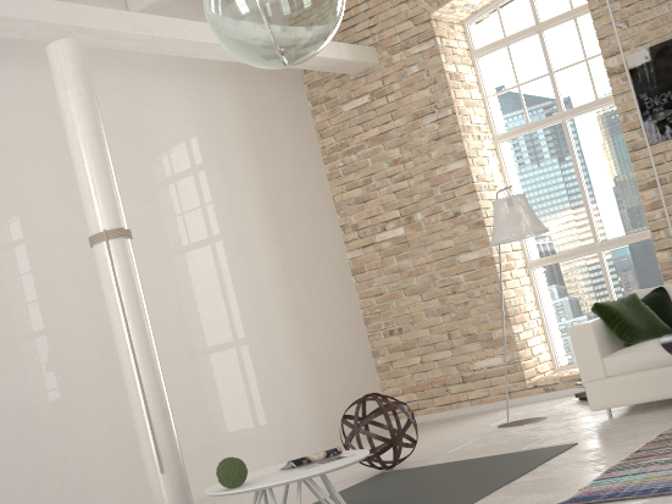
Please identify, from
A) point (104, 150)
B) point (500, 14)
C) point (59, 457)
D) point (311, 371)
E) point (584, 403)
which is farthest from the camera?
point (500, 14)

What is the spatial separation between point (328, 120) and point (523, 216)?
3.54 metres

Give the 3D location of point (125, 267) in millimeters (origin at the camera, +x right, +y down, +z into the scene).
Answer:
(-1251, 94, 6365)

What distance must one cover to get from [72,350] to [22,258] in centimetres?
77

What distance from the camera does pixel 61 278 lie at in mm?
7928

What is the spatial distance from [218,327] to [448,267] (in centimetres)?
248

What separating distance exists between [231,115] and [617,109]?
3412 mm

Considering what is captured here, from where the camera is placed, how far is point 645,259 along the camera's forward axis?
1017 centimetres

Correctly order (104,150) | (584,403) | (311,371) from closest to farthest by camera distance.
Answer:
(104,150), (584,403), (311,371)

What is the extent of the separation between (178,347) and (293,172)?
263 cm

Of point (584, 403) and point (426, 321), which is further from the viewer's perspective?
point (426, 321)

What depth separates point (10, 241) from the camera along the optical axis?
7624mm

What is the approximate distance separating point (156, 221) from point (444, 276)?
3.02m

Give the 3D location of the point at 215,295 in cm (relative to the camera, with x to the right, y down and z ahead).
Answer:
(-104, 38, 929)

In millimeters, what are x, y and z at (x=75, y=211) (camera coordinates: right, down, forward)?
(-2000, -309, 8207)

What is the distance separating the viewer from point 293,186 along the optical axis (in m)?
10.7

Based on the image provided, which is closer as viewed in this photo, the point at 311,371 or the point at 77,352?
the point at 77,352

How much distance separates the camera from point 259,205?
10129mm

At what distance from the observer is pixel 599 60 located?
10283 mm

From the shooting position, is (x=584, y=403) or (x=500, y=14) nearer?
(x=584, y=403)

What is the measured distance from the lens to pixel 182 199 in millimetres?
9263

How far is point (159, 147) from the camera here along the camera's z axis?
919cm

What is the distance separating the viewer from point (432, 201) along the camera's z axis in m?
10.5
